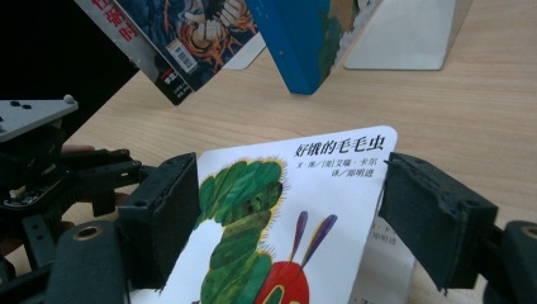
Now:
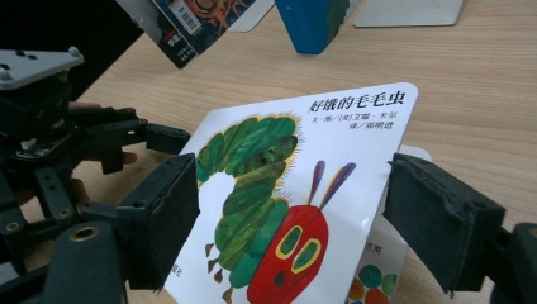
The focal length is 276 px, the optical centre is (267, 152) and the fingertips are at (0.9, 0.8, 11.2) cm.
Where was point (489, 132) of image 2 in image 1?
[480, 180]
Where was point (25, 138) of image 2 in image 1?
[14, 187]
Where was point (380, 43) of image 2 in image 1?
[370, 86]
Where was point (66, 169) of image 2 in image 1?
[55, 215]
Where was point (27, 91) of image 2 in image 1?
[17, 140]
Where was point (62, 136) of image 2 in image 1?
[53, 181]
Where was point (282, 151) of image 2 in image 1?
[268, 199]
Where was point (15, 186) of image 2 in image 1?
[1, 235]
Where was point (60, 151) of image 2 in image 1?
[49, 197]
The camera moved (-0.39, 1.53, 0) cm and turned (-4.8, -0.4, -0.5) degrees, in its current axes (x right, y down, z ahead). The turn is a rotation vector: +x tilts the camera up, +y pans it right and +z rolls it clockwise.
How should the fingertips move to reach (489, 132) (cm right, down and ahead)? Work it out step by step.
Match in image 1: (480, 180)
Lens distortion: small
Corrected for the turn = (480, 180) rotated by (4.8, 0.4, 0.5) degrees = (482, 159)
Disparity in y = 159 - 132 = 27 px
Pixels from centre = 159 - 152 = 7 px
Depth = (focal length * move down - pixels from centre * move ahead) / disparity = (276 * 1.53 - 7 * 0) / 27 = (422.28 - 0) / 27 = 422.28 / 27 = 15.6 cm
Right of the camera ~ 12.7 cm
Down from the camera ~ -1.2 cm
Offset = (right, down, depth) - fingertips = (12.7, -1.2, 15.6) - (0.9, 0.8, 11.2) = (11.8, -2.0, 4.4) cm
Between the fingers? no
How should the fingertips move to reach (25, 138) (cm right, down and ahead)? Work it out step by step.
Match in image 1: (14, 187)
Lens distortion: small
Corrected for the turn = (14, 187) rotated by (4.8, 0.4, 0.5) degrees = (19, 161)
Disparity in y = 161 - 138 = 23 px
Pixels from centre = 161 - 152 = 9 px
Depth = (focal length * move down - pixels from centre * move ahead) / disparity = (276 * 1.53 - 9 * 0) / 23 = (422.28 - 0) / 23 = 422.28 / 23 = 18.4 cm
Right of the camera ~ -16.3 cm
Down from the camera ~ -0.9 cm
Offset = (right, down, depth) - fingertips = (-16.3, -0.9, 18.4) - (0.9, 0.8, 11.2) = (-17.2, -1.7, 7.2) cm
Between the fingers? no
